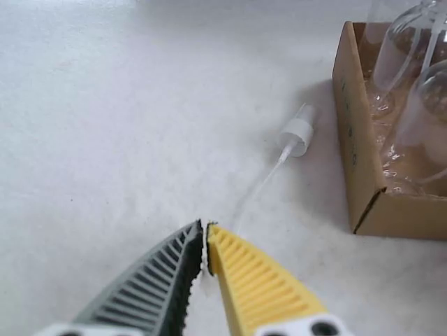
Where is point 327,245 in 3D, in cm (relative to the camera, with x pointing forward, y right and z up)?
(19.1, 6.2, -4.6)

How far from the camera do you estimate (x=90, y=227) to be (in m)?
0.213

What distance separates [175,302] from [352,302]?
119 mm

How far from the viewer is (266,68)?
290 millimetres

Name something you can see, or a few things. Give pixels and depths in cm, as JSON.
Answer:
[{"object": "box wall", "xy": [356, 140], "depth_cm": 19.5}]

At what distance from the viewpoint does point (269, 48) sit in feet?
1.006

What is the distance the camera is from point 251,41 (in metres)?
0.316

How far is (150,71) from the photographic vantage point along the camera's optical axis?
0.301 m

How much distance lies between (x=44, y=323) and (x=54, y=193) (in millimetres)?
89

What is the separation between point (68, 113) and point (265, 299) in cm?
25.4

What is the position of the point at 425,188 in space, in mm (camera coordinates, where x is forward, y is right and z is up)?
(204, 129, -12)

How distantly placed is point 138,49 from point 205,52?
7.1 cm

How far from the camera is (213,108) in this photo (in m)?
0.266

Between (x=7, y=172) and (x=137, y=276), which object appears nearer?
(x=137, y=276)

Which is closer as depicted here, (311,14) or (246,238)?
(246,238)

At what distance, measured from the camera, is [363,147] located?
180mm

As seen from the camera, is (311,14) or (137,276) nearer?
(137,276)

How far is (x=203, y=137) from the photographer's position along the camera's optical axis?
0.248 m
